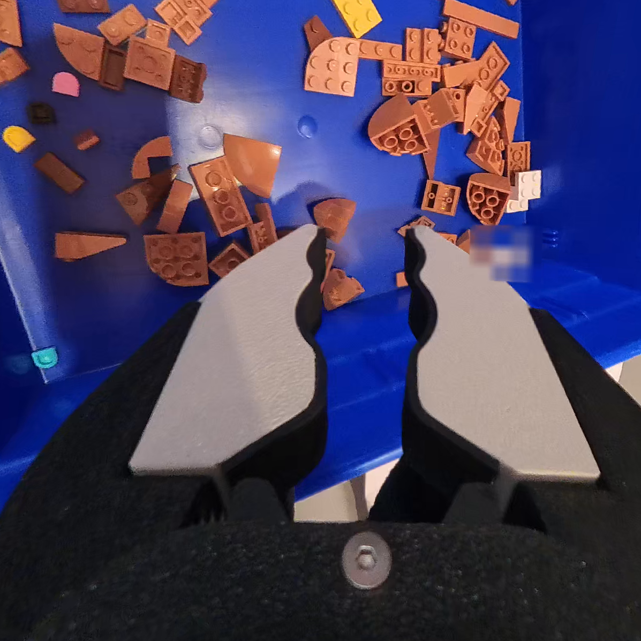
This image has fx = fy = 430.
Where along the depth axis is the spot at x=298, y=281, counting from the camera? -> About 102 mm
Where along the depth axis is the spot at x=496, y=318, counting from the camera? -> About 89 mm
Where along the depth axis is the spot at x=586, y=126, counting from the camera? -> About 193 mm
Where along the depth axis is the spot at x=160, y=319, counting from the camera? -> About 207 mm
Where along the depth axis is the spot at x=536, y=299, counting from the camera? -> About 207 mm
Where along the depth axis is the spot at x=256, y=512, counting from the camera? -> About 63 mm
